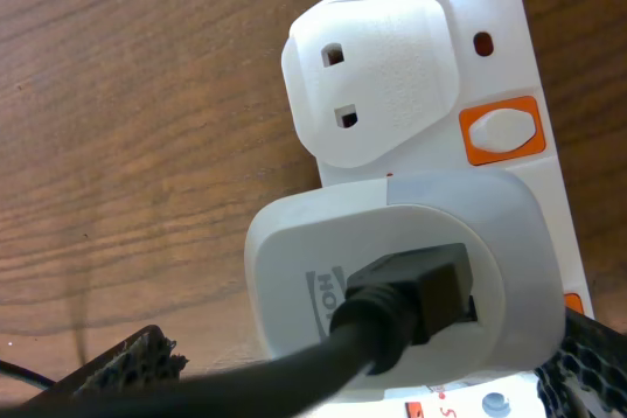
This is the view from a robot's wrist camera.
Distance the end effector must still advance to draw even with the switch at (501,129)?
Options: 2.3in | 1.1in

1.1in

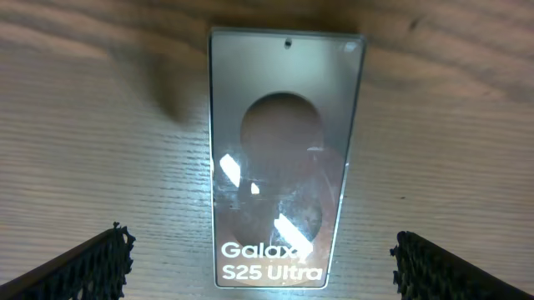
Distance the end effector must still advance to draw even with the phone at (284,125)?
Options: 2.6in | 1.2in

2.6in

